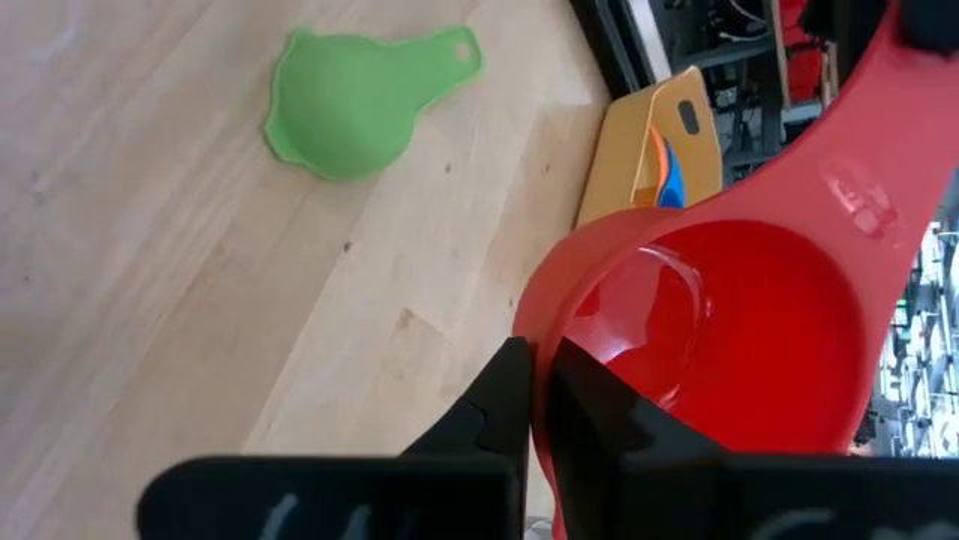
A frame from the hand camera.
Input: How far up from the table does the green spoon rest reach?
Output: 0.030m
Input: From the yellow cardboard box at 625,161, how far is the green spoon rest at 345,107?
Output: 0.268m
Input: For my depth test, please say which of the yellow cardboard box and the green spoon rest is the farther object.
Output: the yellow cardboard box
